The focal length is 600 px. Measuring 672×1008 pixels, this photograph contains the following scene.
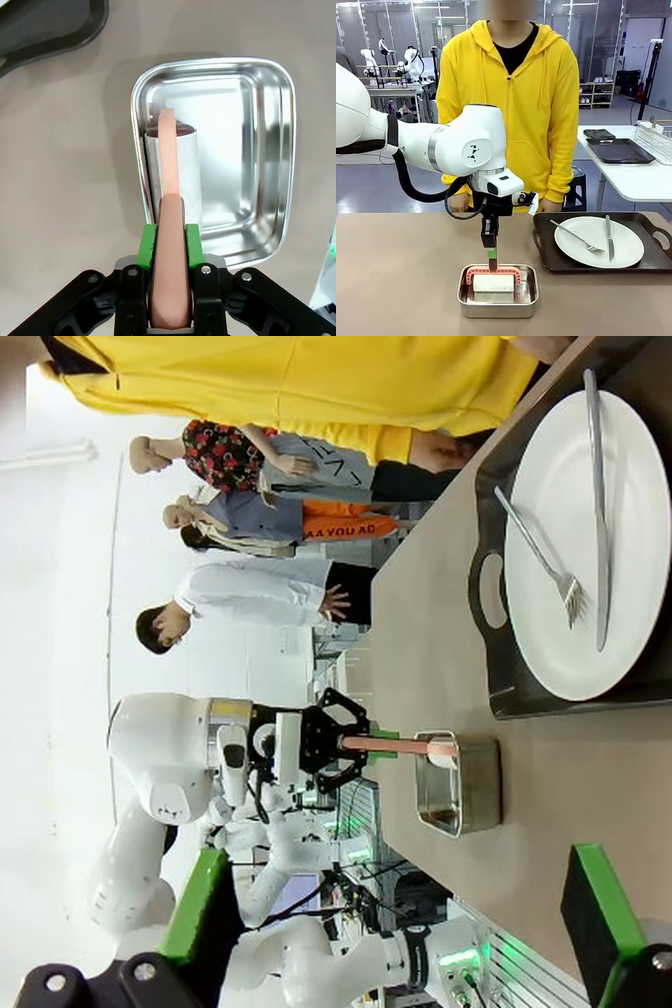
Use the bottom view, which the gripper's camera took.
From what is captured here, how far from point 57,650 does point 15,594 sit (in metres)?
0.582

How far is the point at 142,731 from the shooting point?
0.685 metres

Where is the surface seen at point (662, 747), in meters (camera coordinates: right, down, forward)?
(0.238, 0.054, 0.389)

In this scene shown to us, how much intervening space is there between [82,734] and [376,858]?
2.868 m

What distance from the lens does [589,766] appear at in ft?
1.605

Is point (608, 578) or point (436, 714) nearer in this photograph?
point (608, 578)

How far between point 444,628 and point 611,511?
0.464m

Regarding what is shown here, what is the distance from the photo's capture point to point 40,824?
4027 millimetres

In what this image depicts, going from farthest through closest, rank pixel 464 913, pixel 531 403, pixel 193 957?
pixel 464 913, pixel 531 403, pixel 193 957

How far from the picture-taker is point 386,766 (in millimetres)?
1249

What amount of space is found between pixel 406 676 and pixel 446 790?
1.014 feet

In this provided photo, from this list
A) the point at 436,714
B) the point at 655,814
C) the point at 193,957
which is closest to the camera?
the point at 193,957

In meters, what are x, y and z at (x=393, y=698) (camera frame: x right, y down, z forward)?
(0.113, 0.052, 1.174)

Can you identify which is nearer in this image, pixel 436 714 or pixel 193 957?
pixel 193 957

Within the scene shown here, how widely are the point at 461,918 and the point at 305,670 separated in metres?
3.456

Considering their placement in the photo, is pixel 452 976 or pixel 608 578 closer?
pixel 608 578

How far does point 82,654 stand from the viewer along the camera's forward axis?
4201 mm

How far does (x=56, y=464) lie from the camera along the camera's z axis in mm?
4254

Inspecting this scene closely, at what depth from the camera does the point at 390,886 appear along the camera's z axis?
2.175m

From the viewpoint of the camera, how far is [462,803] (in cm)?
64.2

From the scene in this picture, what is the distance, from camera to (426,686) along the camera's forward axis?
0.961 meters

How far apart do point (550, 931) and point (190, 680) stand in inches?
158.11

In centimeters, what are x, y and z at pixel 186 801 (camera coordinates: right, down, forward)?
(-19.1, 16.0, 72.5)
